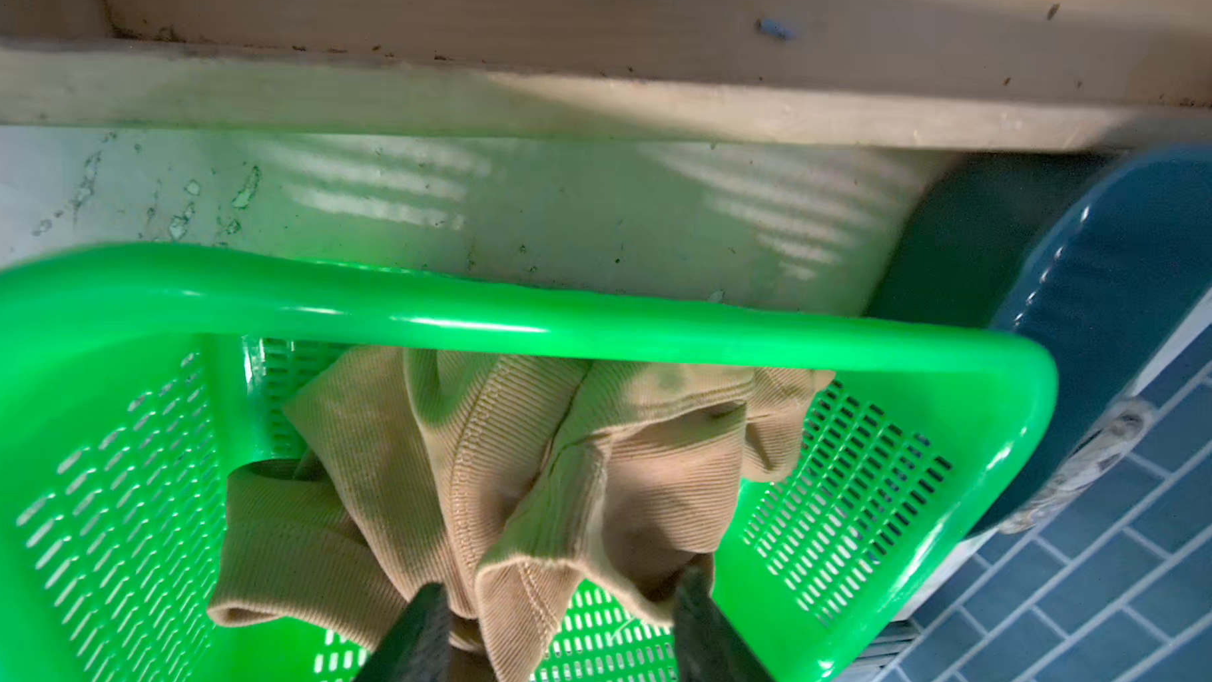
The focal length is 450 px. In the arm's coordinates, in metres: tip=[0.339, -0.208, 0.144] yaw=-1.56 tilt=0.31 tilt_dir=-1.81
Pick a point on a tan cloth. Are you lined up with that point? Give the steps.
Tan cloth: at (517, 477)
Going straight down, the gripper lands at: (509, 424)
Gap right in the picture ~ 0.000 m
Gap up in the picture ~ -0.015 m
Picture right, in the arm's axes = (cos(yaw), sin(yaw)) = (cos(-1.56), sin(-1.56)) = (0.011, -1.000)
Picture up, in the arm's axes = (-sin(yaw), cos(yaw)) = (1.000, 0.011)
Move = gap right * picture right + gap up * picture up = 0.000 * (0.011, -1.000) + (-0.015) * (1.000, 0.011) = (-0.015, 0.000) m
Target = tip + move = (0.339, -0.208) + (-0.015, 0.000) = (0.324, -0.208) m
Length of the move = sqrt((-0.015)**2 + 0.000**2) = 0.015 m
Lined up (within 0.02 m)? 0.015 < 0.02, so yes
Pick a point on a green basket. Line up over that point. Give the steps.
Green basket: at (60, 469)
Going straight down, the gripper lands at: (509, 424)
Gap right in the picture ~ -0.111 m
Gap up in the picture ~ 0.008 m (measured parallel to the ground, though from here the point appears below the landing spot)
Picture right, in the arm's axes = (cos(yaw), sin(yaw)) = (cos(-1.56), sin(-1.56)) = (0.011, -1.000)
Picture up, in the arm's axes = (-sin(yaw), cos(yaw)) = (1.000, 0.011)
Move = gap right * picture right + gap up * picture up = -0.111 * (0.011, -1.000) + 0.008 * (1.000, 0.011) = (0.007, 0.111) m
Target = tip + move = (0.339, -0.208) + (0.007, 0.111) = (0.346, -0.097) m
Length of the move = sqrt(0.007**2 + 0.111**2) = 0.111 m
Lined up already (within 0.02 m)? 0.111 >= 0.02, so no
